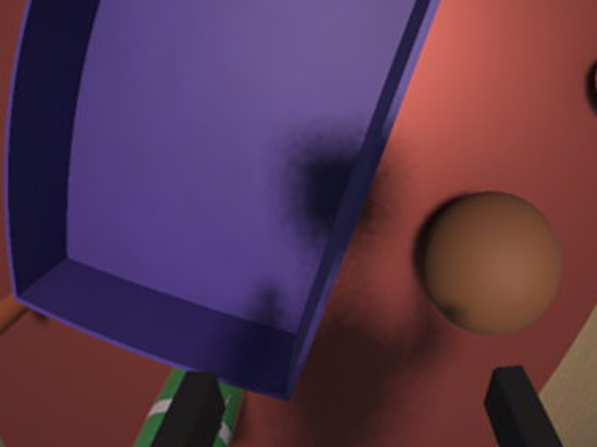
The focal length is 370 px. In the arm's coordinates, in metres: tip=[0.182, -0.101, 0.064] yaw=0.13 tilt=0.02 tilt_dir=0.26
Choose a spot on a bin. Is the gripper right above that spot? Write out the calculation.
Bin: pixel (211, 112)
Where the gripper would land: (348, 236)
Gap right in the picture ≈ -0.065 m
Gap up in the picture ≈ 0.069 m
Picture right, in the arm's axes = (cos(yaw), sin(yaw)) = (cos(0.13), sin(0.13)) = (0.992, 0.130)
Picture up, in the arm's axes = (-sin(yaw), cos(yaw)) = (-0.130, 0.992)
Move = gap right · picture right + gap up · picture up = -0.065 · (0.992, 0.130) + 0.069 · (-0.130, 0.992) = (-0.073, 0.060) m
New position = tip + move = (0.182, -0.101) + (-0.073, 0.060) = (0.109, -0.041) m
Length of the move = √((-0.073)² + 0.060²) = 0.094 m
Lined up (within 0.02 m)? 0.094 ≥ 0.02, so no
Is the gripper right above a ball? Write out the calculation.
Ball: pixel (492, 263)
Where the gripper would land: (348, 236)
Gap right in the picture ≈ 0.054 m
Gap up in the picture ≈ 0.012 m, after correcting for the viewing angle (in raw pixels, the point is below the landing spot)
Picture right, in the arm's axes = (cos(yaw), sin(yaw)) = (cos(0.13), sin(0.13)) = (0.992, 0.130)
Picture up, in the arm's axes = (-sin(yaw), cos(yaw)) = (-0.130, 0.992)
Move = gap right · picture right + gap up · picture up = 0.054 · (0.992, 0.130) + 0.012 · (-0.130, 0.992) = (0.052, 0.019) m
New position = tip + move = (0.182, -0.101) + (0.052, 0.019) = (0.234, -0.082) m
Length of the move = √(0.052² + 0.019²) = 0.055 m
Lined up (within 0.02 m)? 0.055 ≥ 0.02, so no
